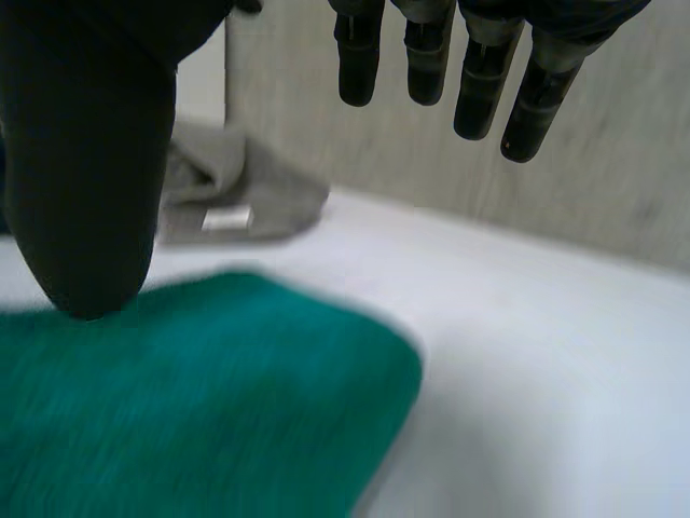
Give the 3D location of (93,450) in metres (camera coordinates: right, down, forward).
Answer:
(-0.089, 0.070, 0.151)

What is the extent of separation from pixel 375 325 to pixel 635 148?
1.571 ft

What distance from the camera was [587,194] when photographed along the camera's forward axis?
22.20 inches

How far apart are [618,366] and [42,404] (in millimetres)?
350

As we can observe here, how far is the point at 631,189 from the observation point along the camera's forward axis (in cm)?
53.3

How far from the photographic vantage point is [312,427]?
0.169 m

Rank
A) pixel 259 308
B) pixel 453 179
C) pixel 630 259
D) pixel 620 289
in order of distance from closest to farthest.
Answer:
pixel 259 308, pixel 620 289, pixel 630 259, pixel 453 179

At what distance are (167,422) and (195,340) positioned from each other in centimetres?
5.3

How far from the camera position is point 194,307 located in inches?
9.48

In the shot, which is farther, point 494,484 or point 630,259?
point 630,259

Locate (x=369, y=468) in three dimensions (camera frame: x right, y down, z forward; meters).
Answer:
(0.011, 0.085, 0.169)

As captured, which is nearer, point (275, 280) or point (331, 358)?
point (331, 358)

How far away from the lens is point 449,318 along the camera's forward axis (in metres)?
0.349

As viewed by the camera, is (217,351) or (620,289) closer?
(217,351)

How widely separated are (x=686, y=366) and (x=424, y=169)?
0.454 m

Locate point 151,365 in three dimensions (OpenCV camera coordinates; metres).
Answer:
(-0.087, 0.051, 0.195)

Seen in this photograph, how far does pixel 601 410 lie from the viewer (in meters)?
0.258

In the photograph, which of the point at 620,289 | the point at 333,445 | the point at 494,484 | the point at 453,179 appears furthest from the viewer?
the point at 453,179

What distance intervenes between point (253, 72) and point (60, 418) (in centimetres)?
81.6

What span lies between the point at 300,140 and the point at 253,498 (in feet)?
2.466

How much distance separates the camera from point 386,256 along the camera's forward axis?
47.2 centimetres

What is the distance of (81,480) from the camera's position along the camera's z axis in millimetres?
140

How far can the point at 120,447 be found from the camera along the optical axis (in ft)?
0.502
